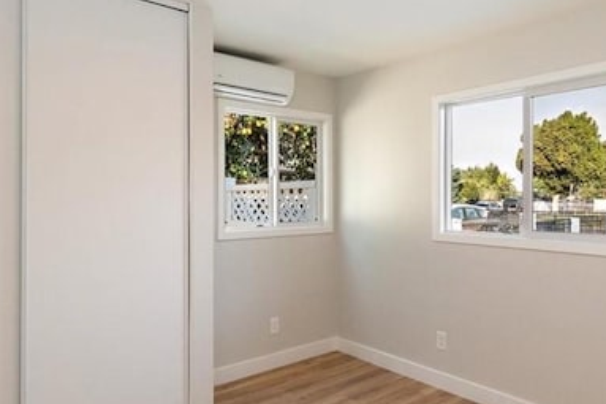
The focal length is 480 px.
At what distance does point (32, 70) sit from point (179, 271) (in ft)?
3.84

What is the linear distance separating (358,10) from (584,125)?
1454 mm

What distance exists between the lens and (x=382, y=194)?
12.4 feet

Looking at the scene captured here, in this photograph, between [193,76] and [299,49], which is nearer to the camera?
[193,76]

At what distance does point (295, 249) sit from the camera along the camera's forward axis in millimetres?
3984

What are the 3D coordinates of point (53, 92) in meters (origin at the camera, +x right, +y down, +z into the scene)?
(-1.12, -0.50, 2.26)

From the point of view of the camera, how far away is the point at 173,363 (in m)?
2.64

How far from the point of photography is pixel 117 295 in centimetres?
245

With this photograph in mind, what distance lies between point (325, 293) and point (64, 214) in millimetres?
2376

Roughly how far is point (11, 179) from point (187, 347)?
1.18 metres

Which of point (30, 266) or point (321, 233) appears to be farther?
point (321, 233)

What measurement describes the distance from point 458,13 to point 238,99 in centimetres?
168

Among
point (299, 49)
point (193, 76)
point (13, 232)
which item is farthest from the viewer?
point (299, 49)

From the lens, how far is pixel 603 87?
249cm

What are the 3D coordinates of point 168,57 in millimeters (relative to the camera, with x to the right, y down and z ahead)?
(-698, -763, 2560)

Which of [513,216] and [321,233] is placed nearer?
[513,216]

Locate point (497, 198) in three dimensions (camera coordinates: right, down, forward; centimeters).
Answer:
(131, -2, 310)

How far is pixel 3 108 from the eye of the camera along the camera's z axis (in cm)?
219

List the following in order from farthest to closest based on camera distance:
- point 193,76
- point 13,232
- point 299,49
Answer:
point 299,49 > point 193,76 > point 13,232

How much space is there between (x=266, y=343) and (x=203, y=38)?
233 cm

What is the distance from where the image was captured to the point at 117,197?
7.98 ft

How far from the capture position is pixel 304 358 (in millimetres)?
4014

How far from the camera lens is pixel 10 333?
7.36ft
